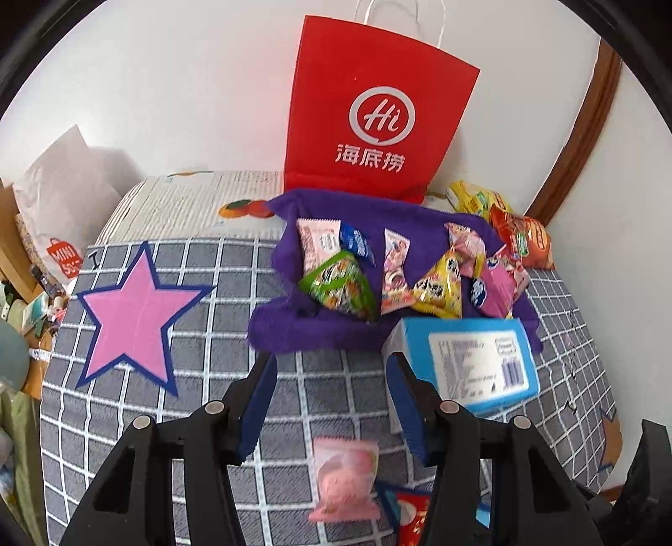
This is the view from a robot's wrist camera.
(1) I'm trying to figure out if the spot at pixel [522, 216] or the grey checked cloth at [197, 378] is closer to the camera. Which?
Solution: the grey checked cloth at [197, 378]
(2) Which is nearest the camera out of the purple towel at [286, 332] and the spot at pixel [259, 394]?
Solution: the spot at pixel [259, 394]
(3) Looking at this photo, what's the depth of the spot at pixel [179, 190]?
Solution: approx. 341 mm
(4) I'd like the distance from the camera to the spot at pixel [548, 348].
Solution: approx. 283 mm
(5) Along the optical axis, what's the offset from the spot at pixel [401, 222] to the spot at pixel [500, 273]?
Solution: approx. -98 mm
